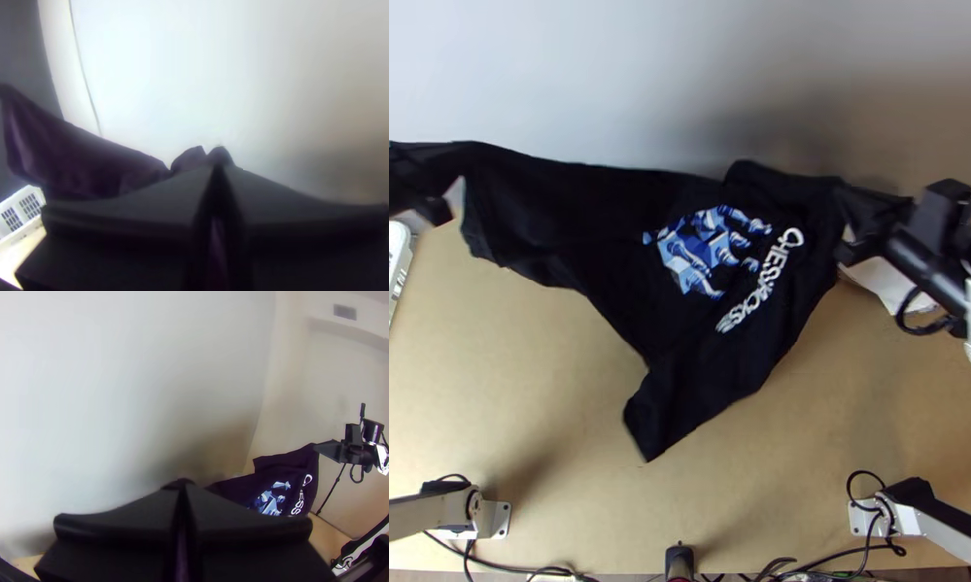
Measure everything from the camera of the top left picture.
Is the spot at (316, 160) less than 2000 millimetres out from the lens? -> yes
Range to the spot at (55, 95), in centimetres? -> 163 centimetres
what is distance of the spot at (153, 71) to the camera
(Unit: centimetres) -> 88 centimetres
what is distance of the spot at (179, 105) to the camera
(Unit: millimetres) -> 869 millimetres
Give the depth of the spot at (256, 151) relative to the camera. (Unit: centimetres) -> 76 centimetres
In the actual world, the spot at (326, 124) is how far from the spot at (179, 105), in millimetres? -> 497 millimetres
